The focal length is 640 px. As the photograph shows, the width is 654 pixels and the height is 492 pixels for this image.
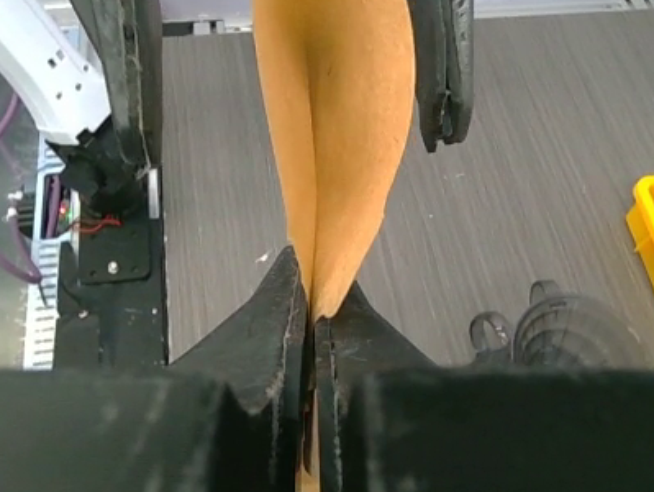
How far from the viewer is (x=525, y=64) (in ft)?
2.682

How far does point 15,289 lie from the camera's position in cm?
63.0

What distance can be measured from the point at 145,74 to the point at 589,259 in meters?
0.651

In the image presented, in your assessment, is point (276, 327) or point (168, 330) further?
point (168, 330)

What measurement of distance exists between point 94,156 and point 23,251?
0.160 metres

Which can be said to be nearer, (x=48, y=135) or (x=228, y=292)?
(x=48, y=135)

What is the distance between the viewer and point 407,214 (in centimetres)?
70.4

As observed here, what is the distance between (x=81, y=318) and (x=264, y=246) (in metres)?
0.191

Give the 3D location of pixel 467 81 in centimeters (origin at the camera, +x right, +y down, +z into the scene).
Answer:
(3.2, -3.7, 14.1)

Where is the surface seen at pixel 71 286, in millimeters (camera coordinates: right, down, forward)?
(-251, 39, 632)

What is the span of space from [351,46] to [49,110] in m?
0.474

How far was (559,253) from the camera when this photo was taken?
2.290 ft

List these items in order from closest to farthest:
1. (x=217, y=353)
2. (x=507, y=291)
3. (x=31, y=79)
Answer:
(x=217, y=353) → (x=31, y=79) → (x=507, y=291)

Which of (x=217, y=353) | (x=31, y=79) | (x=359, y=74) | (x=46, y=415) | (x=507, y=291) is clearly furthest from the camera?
(x=507, y=291)

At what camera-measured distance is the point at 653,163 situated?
764 millimetres

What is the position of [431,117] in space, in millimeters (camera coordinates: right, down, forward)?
(24, -30, 147)

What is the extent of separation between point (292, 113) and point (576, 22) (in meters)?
0.874

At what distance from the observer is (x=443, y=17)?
5.45 inches

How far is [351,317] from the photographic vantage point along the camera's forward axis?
0.338 ft

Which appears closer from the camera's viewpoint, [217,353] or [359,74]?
[217,353]

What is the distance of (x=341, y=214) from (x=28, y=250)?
2.034ft

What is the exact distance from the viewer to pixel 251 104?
2.470ft

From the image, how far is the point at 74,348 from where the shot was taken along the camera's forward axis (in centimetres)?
60.8
